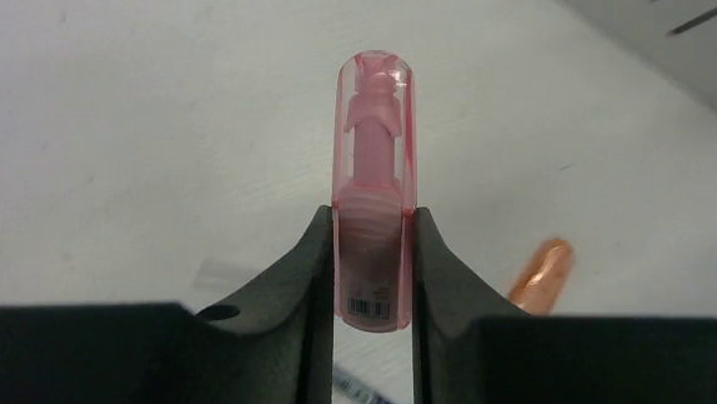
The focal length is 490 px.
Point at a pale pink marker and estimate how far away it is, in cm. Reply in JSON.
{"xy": [375, 138], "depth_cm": 13.9}
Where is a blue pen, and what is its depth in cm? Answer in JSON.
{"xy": [347, 384], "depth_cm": 27.9}
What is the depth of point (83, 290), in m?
0.251
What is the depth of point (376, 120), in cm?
13.7
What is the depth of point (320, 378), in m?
0.095
